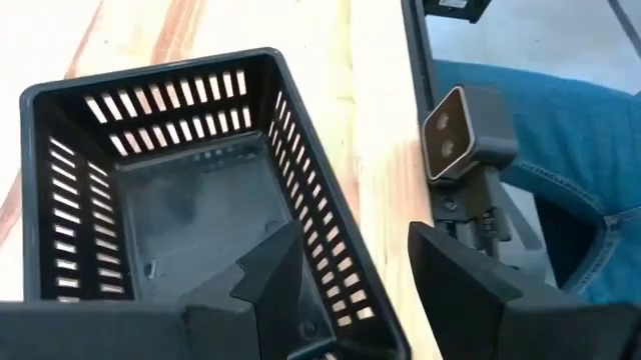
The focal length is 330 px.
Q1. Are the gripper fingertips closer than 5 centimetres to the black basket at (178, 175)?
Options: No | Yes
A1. No

